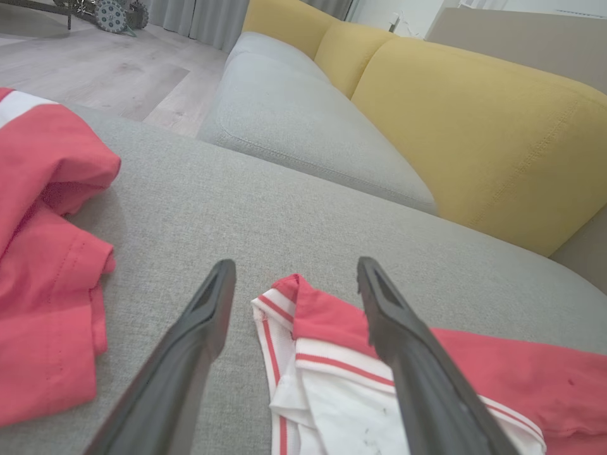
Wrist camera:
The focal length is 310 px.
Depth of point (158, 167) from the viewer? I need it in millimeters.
305

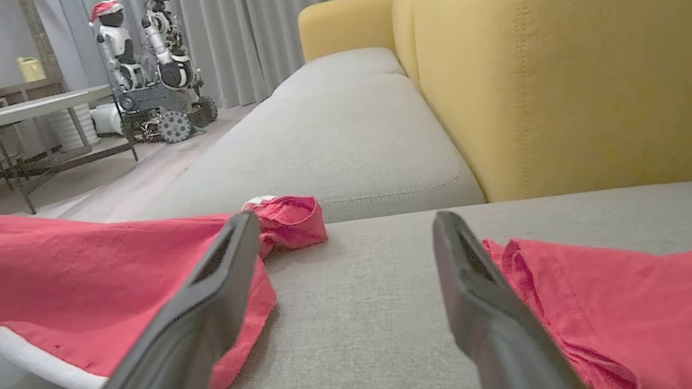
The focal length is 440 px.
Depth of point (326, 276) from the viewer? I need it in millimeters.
365

